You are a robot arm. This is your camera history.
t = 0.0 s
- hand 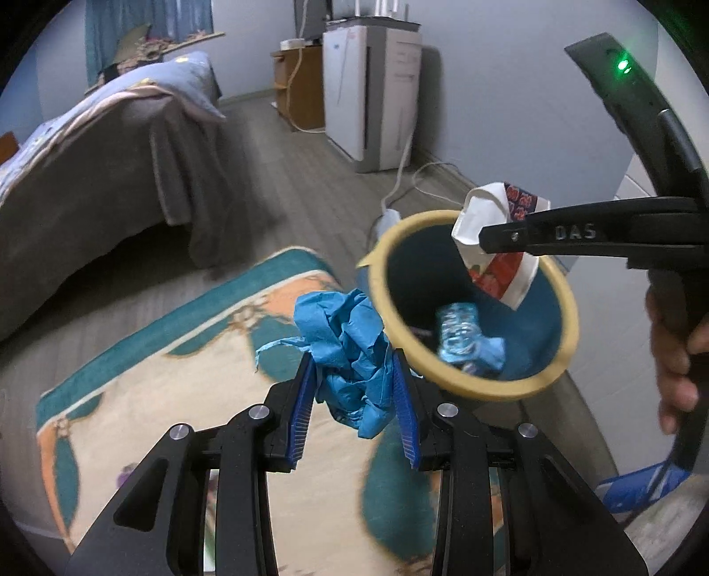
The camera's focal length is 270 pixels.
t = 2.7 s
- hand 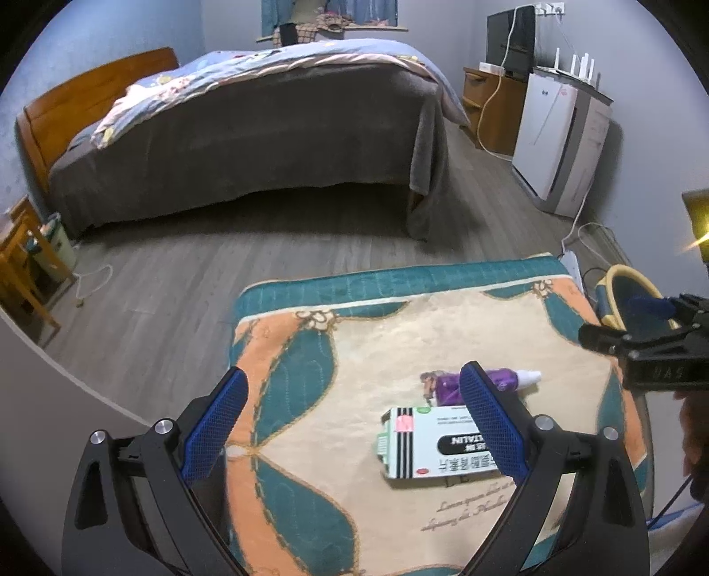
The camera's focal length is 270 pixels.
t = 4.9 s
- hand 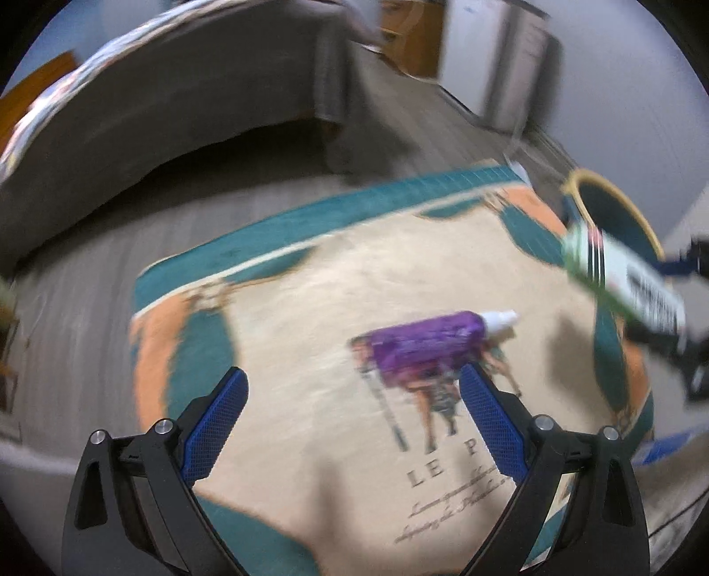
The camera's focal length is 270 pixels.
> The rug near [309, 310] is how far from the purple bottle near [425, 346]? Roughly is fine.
10 cm.
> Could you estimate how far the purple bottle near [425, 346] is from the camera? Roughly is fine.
19 cm.
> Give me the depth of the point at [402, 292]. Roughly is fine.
24 cm.
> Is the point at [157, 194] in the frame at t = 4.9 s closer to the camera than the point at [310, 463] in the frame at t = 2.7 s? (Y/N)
N.
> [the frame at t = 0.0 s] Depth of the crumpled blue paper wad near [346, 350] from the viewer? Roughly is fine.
11 cm.
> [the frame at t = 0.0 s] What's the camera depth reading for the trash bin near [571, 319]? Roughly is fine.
24 cm.
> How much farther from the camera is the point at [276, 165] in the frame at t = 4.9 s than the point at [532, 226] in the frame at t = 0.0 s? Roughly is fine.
59 cm.
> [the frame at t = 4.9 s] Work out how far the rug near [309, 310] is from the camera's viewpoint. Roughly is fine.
23 cm.
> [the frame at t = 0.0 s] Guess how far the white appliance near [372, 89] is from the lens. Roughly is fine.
70 cm.
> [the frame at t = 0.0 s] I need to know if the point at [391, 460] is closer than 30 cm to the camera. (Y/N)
Y.
